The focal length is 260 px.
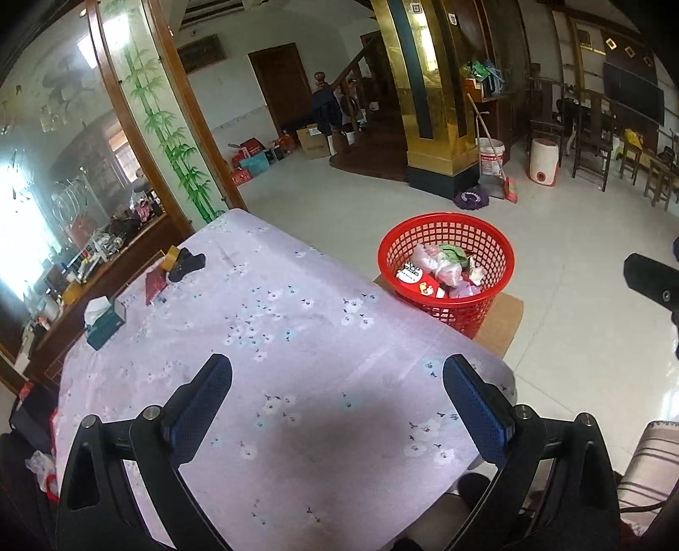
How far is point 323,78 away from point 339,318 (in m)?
3.10

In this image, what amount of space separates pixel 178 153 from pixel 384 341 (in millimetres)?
1109

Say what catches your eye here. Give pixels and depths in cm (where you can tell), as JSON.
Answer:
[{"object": "red wrapper", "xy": [155, 284], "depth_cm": 57.9}, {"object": "window", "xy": [26, 237]}]

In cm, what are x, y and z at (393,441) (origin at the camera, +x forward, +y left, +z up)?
(22.1, -5.5, -15.9)

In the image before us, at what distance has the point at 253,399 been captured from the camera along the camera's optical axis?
11.98 inches

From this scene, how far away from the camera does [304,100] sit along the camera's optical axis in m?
4.05

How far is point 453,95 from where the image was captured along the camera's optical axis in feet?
4.46

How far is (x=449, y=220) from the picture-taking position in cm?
42.0

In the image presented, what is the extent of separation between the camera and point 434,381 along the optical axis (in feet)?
0.83

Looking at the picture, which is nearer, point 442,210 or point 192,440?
point 192,440

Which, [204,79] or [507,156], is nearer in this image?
[507,156]

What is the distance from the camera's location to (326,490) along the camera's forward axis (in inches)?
7.88

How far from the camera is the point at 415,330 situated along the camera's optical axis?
0.31 metres

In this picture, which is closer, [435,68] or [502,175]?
[435,68]

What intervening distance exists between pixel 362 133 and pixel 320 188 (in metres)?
1.00

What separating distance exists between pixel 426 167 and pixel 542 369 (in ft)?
5.50

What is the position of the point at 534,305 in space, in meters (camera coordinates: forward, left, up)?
(1.044, -0.992, -0.117)

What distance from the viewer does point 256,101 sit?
361.7 centimetres
